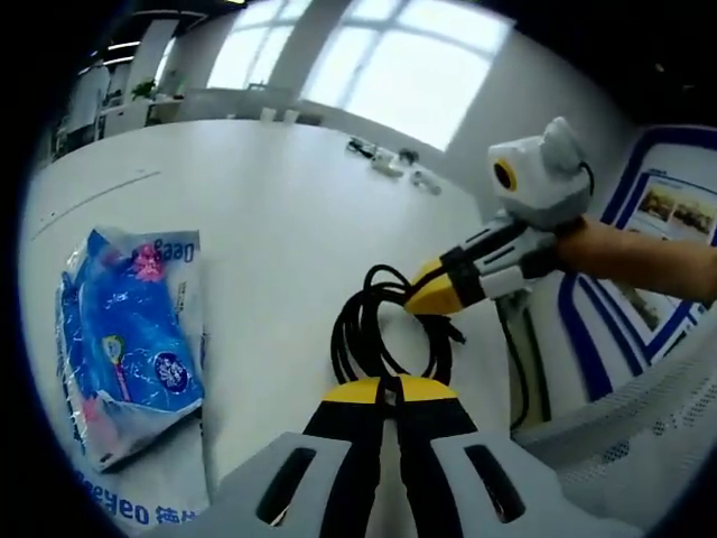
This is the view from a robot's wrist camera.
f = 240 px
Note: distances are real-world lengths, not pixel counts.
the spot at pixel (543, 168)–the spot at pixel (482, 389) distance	185 mm
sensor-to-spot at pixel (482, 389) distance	182 mm
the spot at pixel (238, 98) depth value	1371 mm
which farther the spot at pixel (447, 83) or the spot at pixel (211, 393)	the spot at pixel (447, 83)
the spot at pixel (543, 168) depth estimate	119 mm
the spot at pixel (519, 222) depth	180 mm
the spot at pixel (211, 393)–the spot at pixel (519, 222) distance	259 mm
